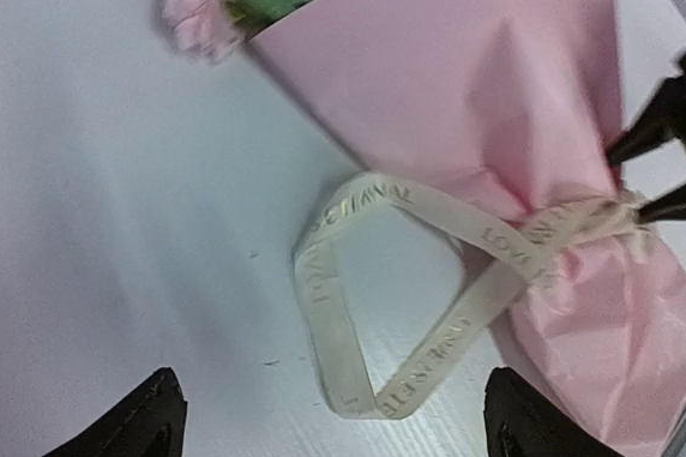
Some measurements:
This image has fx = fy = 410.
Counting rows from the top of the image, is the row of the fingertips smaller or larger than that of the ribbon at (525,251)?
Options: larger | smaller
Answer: larger
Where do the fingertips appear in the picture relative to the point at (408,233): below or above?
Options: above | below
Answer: below
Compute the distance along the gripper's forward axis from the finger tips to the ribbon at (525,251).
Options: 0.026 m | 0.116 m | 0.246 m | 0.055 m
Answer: 0.116 m
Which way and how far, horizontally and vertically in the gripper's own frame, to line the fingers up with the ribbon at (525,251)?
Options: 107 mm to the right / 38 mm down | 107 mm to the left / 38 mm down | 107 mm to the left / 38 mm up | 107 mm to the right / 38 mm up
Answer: 107 mm to the right / 38 mm down
